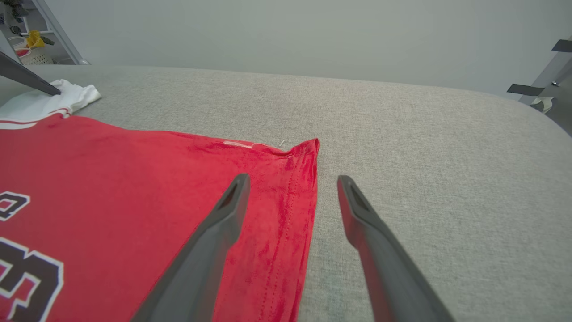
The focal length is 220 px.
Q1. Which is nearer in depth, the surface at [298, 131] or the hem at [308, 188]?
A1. the hem at [308, 188]

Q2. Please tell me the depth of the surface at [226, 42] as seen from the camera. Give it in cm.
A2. about 50.4 cm

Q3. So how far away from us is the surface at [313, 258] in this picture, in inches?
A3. about 5.7 in

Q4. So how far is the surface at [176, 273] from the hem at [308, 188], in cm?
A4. about 12.4 cm

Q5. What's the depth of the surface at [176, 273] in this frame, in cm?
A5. about 6.2 cm

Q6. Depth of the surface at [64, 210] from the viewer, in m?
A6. about 0.167 m

